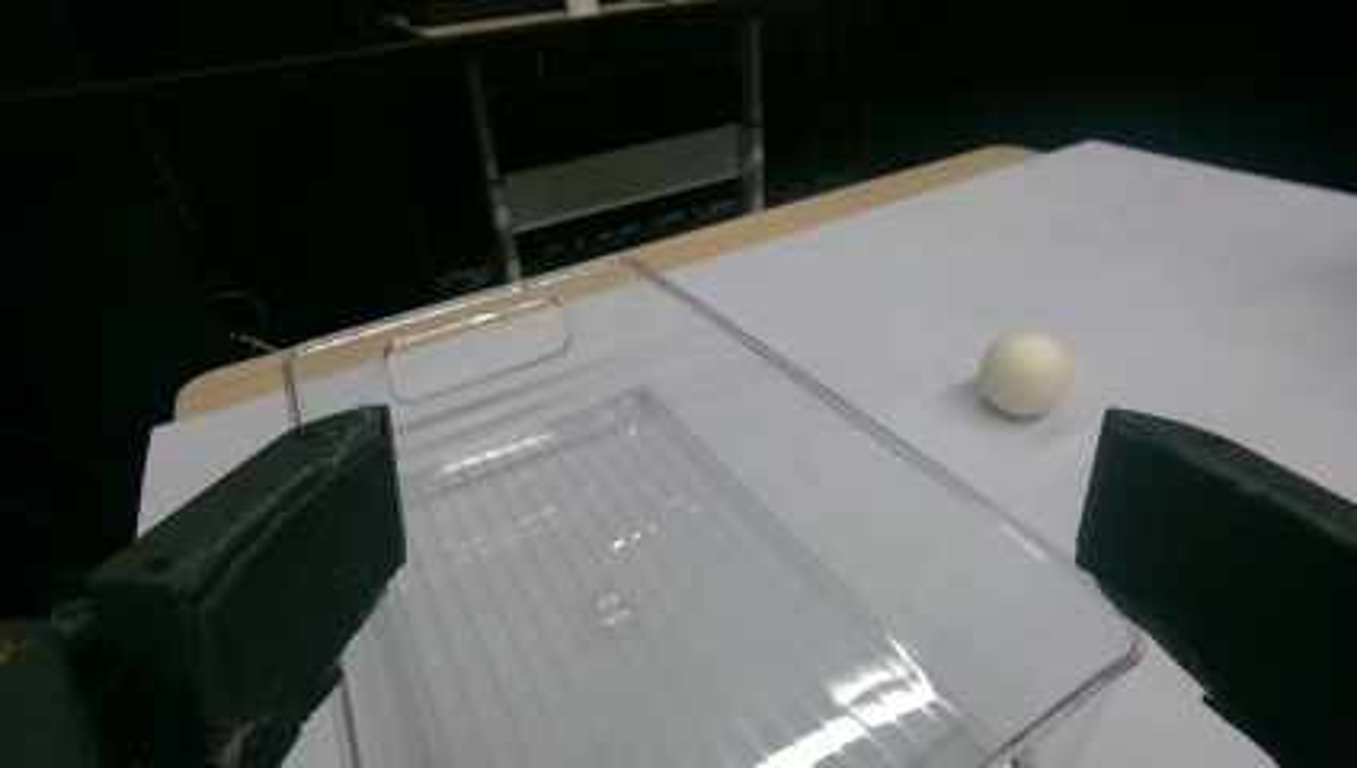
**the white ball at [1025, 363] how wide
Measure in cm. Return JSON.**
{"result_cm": 3.8}

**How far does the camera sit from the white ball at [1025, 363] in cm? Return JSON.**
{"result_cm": 31.4}

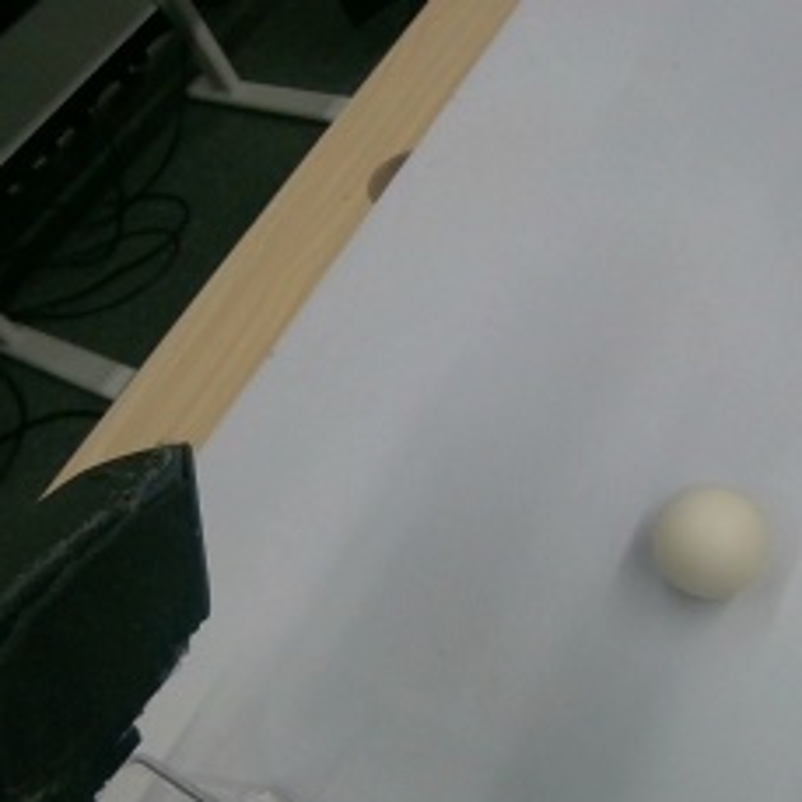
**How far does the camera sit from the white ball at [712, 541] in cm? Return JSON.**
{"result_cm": 25.6}

